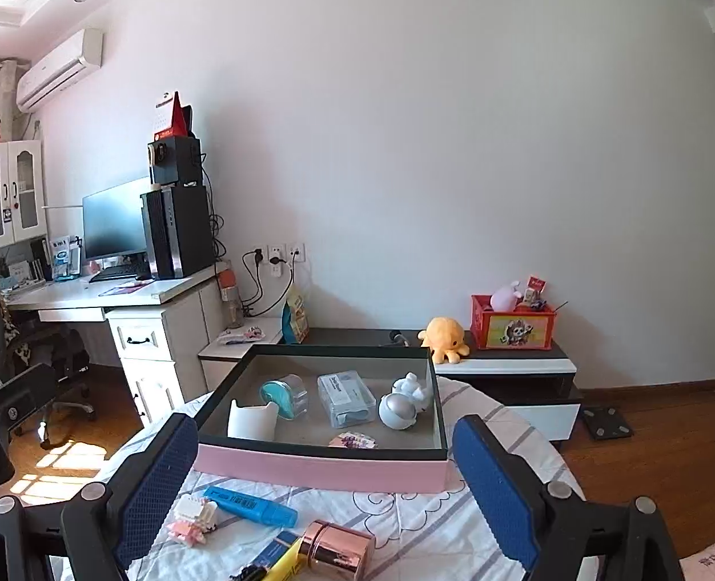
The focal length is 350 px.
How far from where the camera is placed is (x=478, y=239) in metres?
1.444

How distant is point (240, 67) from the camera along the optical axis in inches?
53.30

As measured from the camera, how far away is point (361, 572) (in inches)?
8.52

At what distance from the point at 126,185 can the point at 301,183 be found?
86.4 centimetres

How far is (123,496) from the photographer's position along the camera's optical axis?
59mm

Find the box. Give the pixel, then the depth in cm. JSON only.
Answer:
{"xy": [318, 462], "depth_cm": 31.4}

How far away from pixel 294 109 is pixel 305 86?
12.2 centimetres

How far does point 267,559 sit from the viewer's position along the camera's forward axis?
0.223m

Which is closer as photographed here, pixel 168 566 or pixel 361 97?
pixel 168 566

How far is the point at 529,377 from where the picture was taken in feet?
3.800

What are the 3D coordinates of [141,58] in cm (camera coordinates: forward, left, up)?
(136.2, 113.4, 133.8)

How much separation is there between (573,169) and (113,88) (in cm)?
241.6

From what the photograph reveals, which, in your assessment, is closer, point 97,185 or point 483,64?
point 483,64

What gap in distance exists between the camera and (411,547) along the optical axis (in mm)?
248

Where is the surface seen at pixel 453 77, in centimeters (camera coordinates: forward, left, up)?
(128.2, -43.2, 92.3)

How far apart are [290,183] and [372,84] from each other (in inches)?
22.40

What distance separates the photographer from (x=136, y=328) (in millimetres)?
1109

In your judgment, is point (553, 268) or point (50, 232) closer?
point (553, 268)
